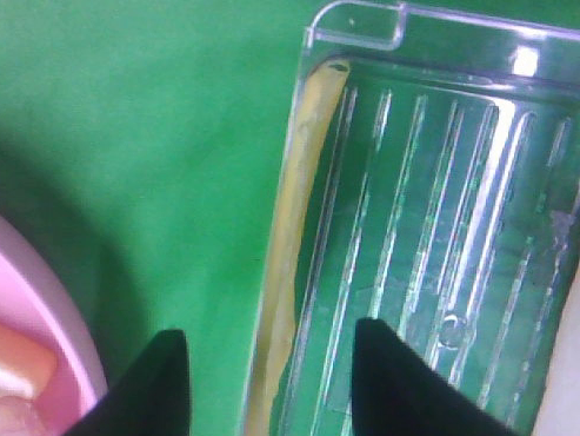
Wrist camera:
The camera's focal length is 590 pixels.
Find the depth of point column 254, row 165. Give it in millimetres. ~193 millimetres
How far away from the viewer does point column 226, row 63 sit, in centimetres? ~18.4 centimetres
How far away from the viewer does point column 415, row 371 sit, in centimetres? ~9.7 centimetres
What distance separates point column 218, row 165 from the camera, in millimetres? ~193 millimetres
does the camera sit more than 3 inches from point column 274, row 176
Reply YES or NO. YES
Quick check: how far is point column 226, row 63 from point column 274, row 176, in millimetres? ~39 millimetres
